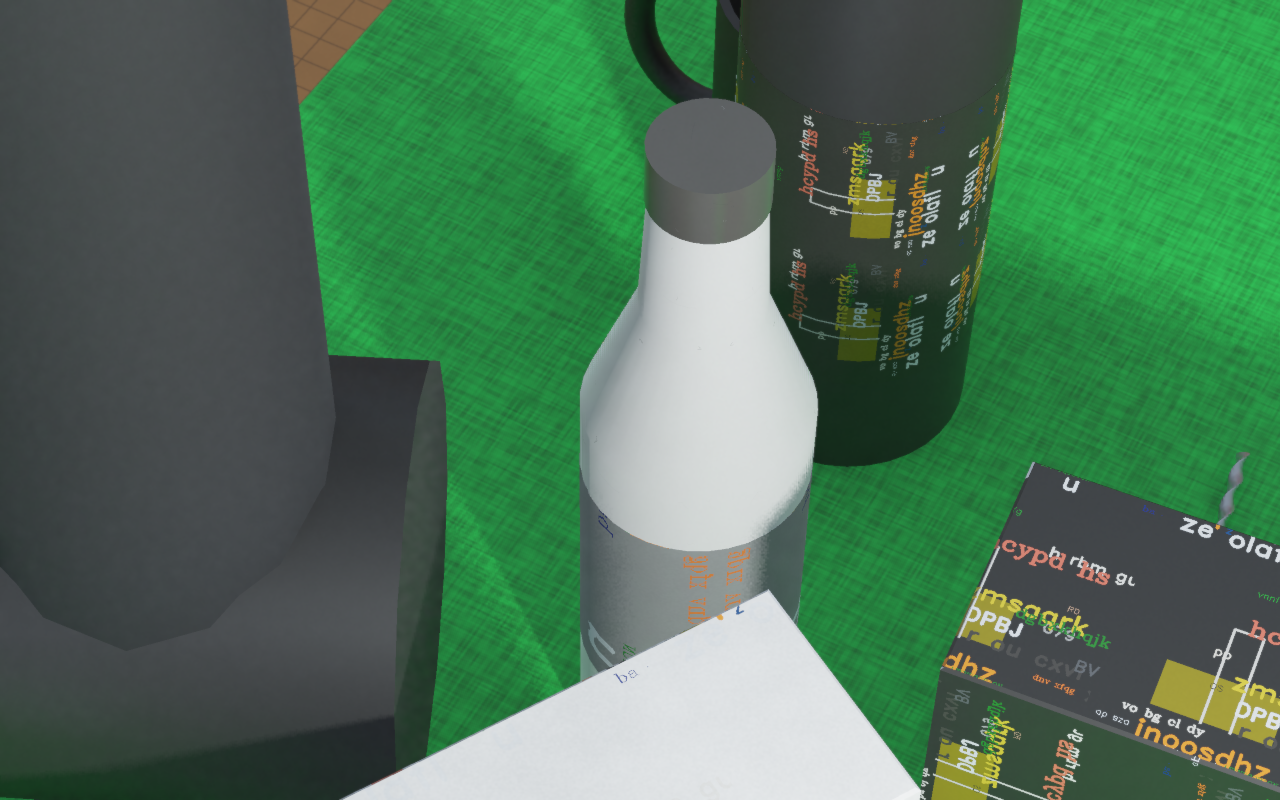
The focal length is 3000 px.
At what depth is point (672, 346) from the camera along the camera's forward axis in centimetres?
71.5

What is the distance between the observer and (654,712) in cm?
60.1

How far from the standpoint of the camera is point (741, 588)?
2.528 ft

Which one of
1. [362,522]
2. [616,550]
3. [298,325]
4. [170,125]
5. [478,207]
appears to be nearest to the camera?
[170,125]

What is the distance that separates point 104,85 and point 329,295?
18.71 inches

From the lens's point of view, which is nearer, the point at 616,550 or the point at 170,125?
the point at 170,125

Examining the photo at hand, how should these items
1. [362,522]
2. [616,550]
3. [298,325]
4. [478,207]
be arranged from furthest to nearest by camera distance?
[478,207] > [616,550] > [362,522] > [298,325]

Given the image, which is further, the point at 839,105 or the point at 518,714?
the point at 839,105

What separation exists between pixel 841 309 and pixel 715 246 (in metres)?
0.176

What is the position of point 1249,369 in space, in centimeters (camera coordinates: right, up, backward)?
(19.2, 1.0, -94.2)

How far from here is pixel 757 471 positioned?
0.736m

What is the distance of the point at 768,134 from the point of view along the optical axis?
684 millimetres

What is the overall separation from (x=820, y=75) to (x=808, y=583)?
0.560ft

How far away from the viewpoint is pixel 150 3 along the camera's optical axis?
0.475m

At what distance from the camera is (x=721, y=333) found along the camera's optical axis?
2.330ft

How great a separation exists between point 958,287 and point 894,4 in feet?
0.412

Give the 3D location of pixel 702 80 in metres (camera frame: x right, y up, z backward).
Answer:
(0.021, 0.109, -1.019)

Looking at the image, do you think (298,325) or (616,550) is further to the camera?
(616,550)

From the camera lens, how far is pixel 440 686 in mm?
864

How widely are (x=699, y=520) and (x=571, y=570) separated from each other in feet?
0.500

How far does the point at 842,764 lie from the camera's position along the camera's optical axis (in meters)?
0.594

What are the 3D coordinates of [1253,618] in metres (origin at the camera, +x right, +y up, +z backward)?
(0.133, -0.047, -0.648)

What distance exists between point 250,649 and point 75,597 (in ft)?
0.122
